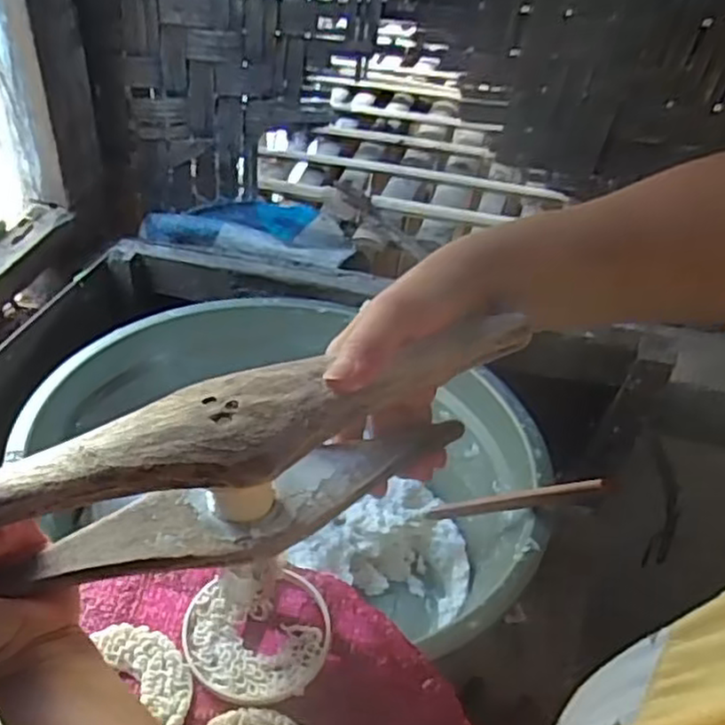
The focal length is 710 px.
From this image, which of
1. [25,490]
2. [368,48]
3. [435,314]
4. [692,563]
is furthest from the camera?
[692,563]

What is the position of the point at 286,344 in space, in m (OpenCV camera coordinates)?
(-0.083, -0.013, 0.726)

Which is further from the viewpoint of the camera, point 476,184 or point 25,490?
point 476,184

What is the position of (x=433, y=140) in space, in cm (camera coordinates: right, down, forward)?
(8.2, -29.9, 112.5)

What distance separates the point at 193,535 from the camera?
0.337 m

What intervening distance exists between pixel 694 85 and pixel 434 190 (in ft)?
1.099

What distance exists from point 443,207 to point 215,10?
35.2 cm

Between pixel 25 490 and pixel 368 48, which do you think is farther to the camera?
pixel 368 48

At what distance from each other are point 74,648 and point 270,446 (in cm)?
13.9

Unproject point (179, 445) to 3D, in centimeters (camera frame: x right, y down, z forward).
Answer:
(-8.2, 3.7, 30.1)

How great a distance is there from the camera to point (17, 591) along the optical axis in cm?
30.0

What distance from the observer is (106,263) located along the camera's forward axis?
2.422ft

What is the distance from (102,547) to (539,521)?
1.039 feet

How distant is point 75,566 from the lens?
313mm

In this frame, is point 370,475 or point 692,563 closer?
point 370,475

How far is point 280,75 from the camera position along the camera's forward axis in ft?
2.723

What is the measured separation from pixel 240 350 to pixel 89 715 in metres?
0.485

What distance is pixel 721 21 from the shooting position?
0.713 metres

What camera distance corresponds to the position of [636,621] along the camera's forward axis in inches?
33.71

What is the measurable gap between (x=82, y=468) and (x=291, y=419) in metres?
0.096

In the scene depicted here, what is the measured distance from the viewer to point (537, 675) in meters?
0.596

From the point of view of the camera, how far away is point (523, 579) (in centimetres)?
47.3

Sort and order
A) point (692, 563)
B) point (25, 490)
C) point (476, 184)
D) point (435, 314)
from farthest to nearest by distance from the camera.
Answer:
point (476, 184), point (692, 563), point (435, 314), point (25, 490)
